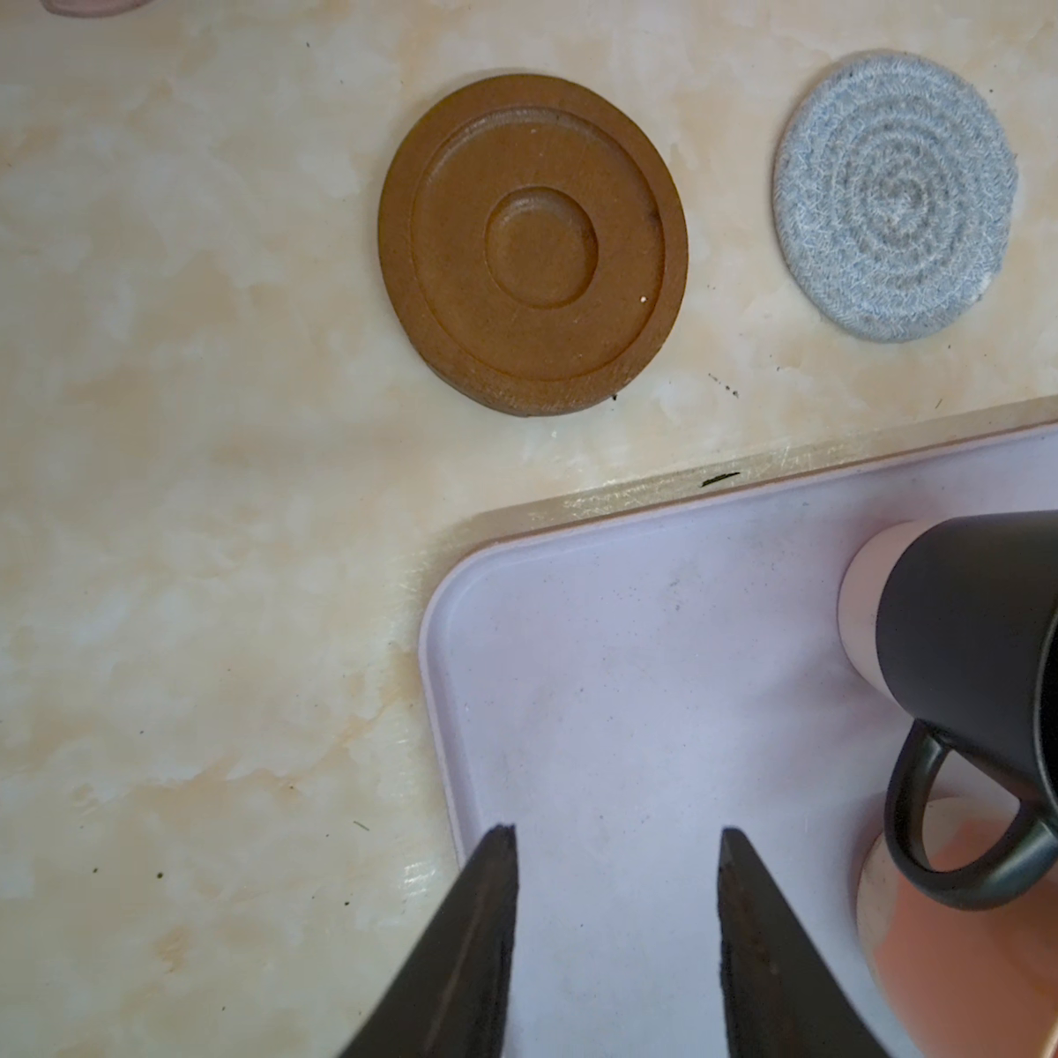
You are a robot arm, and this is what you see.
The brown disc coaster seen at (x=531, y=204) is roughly 10.8 cm across.
